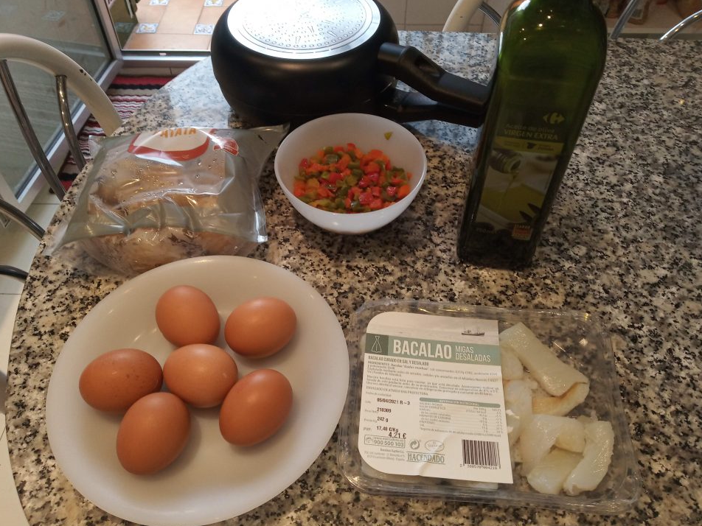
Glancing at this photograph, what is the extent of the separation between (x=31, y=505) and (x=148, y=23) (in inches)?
99.6

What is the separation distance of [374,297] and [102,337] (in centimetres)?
32

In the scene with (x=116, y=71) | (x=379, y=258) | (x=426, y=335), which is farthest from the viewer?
(x=116, y=71)

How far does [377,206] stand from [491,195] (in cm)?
16

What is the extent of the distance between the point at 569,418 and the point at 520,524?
111 millimetres

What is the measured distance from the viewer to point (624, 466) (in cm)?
50

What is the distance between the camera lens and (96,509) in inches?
19.7

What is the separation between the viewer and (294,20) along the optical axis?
791 millimetres

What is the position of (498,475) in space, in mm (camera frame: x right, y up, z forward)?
(139, -202, 497)

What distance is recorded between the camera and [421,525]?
49 centimetres

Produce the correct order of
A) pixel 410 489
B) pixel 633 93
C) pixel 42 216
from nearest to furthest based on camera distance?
pixel 410 489
pixel 633 93
pixel 42 216

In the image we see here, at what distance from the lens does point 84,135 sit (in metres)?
2.08

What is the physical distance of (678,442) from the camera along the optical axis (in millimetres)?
545

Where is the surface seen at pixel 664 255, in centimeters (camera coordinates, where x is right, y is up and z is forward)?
(43, 1, 71)

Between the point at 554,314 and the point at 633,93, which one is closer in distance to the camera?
the point at 554,314

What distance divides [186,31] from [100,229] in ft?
7.02

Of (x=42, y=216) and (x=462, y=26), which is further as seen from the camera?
(x=42, y=216)

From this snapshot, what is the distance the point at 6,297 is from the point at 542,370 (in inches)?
63.4

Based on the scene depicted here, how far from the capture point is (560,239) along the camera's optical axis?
728 millimetres

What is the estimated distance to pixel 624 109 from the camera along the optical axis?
2.96ft

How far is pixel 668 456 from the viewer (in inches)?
21.1

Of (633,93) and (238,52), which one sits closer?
(238,52)

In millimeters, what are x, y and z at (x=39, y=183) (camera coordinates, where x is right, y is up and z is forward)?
(-1115, 287, 1856)
